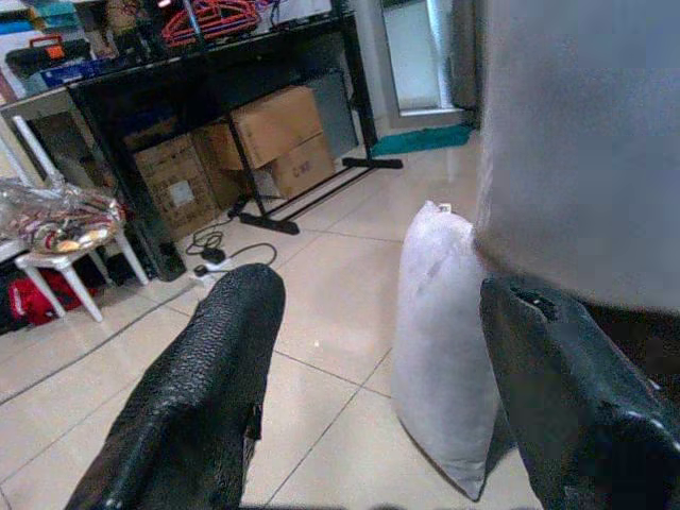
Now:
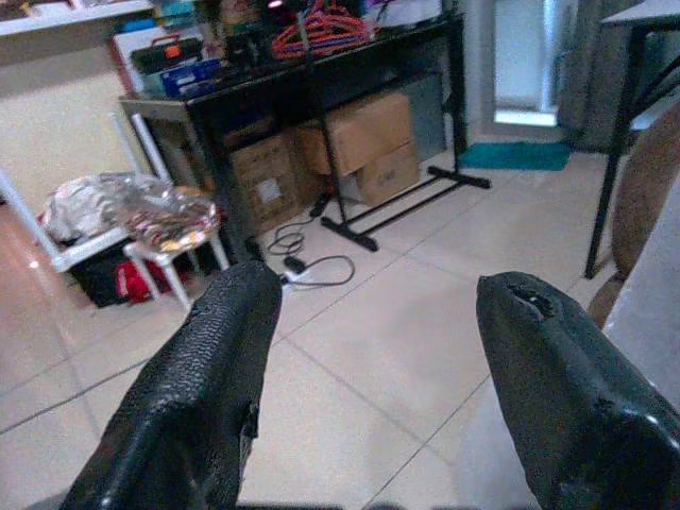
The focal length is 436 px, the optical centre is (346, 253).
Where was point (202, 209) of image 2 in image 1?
[103, 205]
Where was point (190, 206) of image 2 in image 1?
[88, 201]
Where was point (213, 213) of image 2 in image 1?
[116, 209]
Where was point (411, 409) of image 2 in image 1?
[346, 359]
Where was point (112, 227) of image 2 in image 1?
[3, 243]
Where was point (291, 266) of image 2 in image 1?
[210, 258]
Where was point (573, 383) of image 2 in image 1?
on the gripper
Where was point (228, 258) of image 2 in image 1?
[141, 262]
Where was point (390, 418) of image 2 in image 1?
[325, 371]
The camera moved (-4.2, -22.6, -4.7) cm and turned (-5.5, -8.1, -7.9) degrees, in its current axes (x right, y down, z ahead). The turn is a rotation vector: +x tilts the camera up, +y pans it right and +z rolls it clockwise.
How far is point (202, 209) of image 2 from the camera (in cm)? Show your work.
Same point in image 1: (103, 205)
Lens distortion: small
With the camera's turn undone = (103, 205) rotated by (5.5, 8.1, 7.9) degrees = (186, 139)
Shift in y = 139 - 209 = -70 px
Pixels from centre = 139 - 253 = -114 px
Depth = (focal length * move down - pixels from centre * move ahead) / shift = (436 * (-22.6) - (-114) * (-4.7)) / (-70) = (-9853.6 - 535.8) / (-70) = -10389.4 / (-70) = 148.4 cm
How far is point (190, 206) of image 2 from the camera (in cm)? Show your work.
Same point in image 1: (88, 201)
Lens distortion: small
With the camera's turn undone = (88, 201) rotated by (5.5, 8.1, 7.9) degrees = (173, 134)
Shift in y = 134 - 206 = -72 px
Pixels from centre = 134 - 253 = -119 px
Depth = (focal length * move down - pixels from centre * move ahead) / shift = (436 * (-22.6) - (-119) * (-4.7)) / (-72) = (-9853.6 - 559.3) / (-72) = -10412.9 / (-72) = 144.6 cm
